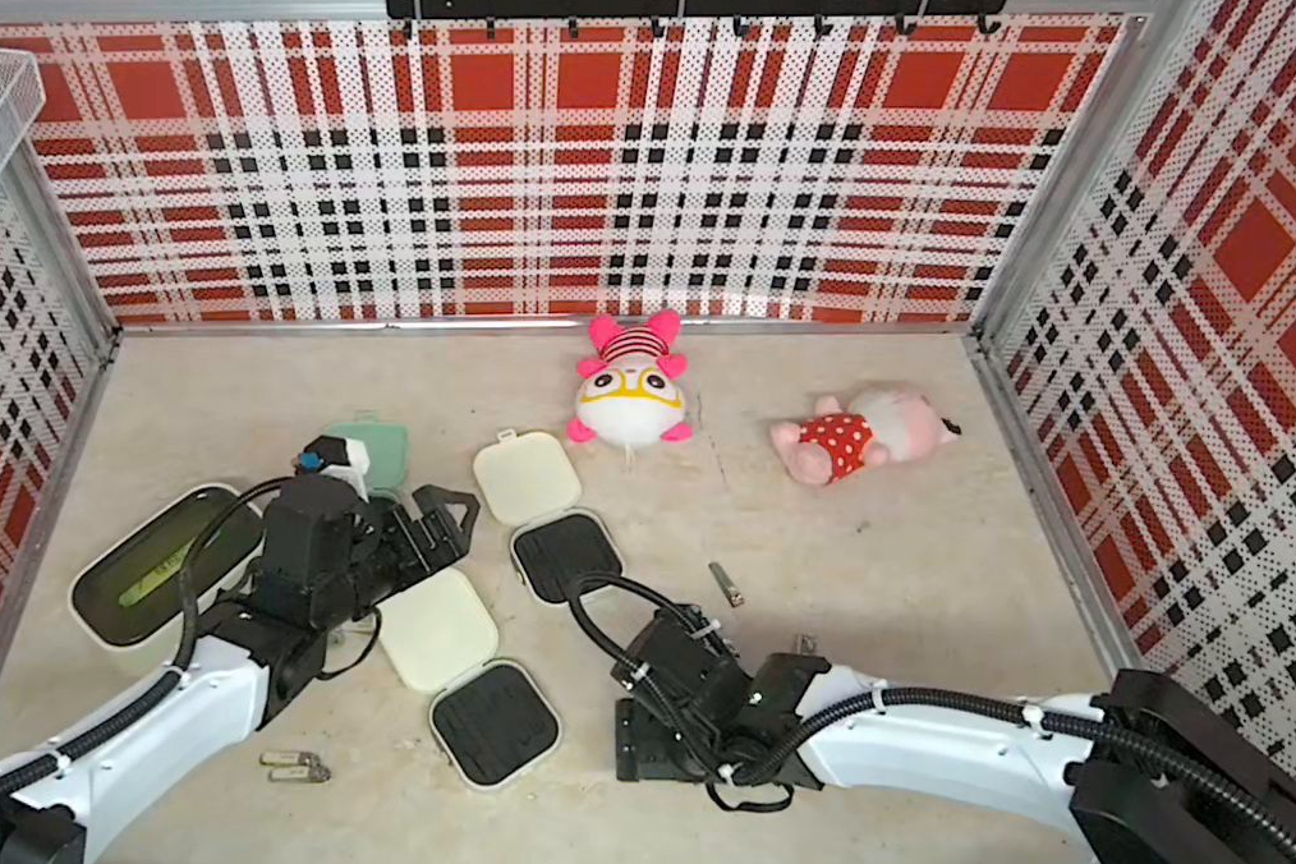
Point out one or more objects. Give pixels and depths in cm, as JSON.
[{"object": "pink owl plush toy", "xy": [630, 393], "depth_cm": 106.8}, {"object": "black hook rail", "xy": [490, 5], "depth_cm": 89.3}, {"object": "pink strawberry plush toy", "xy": [833, 446], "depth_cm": 103.1}]
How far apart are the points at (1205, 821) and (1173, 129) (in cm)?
74.9
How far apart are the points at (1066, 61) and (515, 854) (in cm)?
97.1
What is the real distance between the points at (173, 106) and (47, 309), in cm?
31.3
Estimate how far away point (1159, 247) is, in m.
0.954
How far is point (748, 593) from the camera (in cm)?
98.1
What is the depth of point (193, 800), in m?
0.853
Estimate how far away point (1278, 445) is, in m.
0.815
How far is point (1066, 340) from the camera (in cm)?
112.5
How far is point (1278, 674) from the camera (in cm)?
82.2
